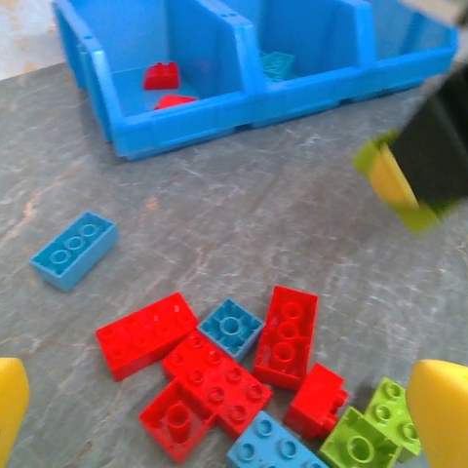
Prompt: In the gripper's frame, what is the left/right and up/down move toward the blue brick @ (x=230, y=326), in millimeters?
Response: 9mm to the right, then 95mm down.

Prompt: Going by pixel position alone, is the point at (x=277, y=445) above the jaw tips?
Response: No.

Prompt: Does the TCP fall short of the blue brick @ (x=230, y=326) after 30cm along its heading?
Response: No.

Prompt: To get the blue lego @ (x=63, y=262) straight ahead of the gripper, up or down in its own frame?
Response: Down.

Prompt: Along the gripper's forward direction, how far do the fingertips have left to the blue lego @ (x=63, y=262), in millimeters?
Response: Roughly 177mm.

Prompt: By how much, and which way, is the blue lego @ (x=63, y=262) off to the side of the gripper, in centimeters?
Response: 11.4cm to the left.

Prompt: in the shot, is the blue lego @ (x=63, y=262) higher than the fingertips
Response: Yes.

